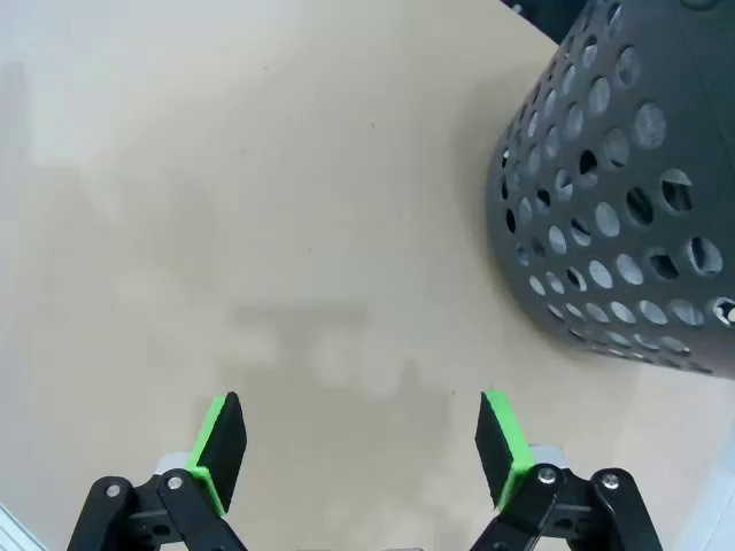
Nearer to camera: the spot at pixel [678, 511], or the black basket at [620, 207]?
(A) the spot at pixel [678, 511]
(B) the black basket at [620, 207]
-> (B) the black basket at [620, 207]
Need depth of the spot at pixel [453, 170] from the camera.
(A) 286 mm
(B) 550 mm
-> (A) 286 mm
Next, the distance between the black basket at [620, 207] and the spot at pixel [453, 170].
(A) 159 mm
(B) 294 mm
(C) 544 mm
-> (A) 159 mm
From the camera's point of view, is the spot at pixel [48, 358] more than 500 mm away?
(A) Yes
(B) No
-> (B) No
